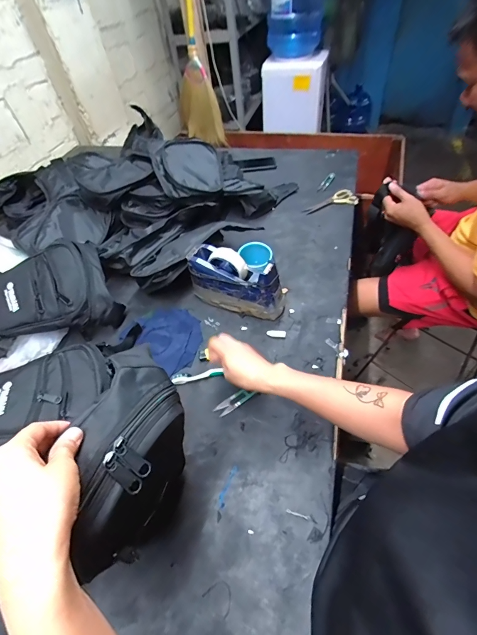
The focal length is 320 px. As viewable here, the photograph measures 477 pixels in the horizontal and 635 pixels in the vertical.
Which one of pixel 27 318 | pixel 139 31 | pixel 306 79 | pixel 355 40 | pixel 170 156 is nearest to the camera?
pixel 27 318

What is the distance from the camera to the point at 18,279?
0.655m

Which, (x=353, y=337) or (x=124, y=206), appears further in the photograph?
(x=353, y=337)

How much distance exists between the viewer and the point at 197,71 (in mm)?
1595

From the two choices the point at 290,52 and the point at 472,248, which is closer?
the point at 472,248

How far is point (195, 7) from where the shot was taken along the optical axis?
144.0 centimetres

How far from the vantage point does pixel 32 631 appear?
18.5 centimetres

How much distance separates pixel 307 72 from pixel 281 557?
181.4cm

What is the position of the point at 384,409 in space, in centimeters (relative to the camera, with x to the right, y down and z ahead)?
(18.7, 11.8, 40.5)

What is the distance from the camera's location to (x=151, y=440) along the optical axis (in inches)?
12.12

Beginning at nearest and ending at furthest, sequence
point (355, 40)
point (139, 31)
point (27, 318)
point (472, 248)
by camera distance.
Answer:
point (27, 318) → point (472, 248) → point (139, 31) → point (355, 40)

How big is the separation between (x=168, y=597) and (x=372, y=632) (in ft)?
0.931

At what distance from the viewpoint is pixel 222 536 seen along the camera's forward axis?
434 mm

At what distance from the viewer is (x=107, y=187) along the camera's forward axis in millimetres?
852

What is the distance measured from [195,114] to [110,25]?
515 millimetres

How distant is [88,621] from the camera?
0.667 ft

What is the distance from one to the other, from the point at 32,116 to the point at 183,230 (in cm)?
91.7

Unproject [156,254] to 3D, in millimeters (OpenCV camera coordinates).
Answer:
(-209, -162, 809)

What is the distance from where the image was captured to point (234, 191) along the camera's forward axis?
881 millimetres

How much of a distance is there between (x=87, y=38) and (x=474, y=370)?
6.827ft

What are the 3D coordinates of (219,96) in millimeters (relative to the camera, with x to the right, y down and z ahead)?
(-107, -1260, 1804)

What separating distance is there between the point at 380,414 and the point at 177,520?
1.049ft

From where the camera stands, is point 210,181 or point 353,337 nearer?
point 210,181
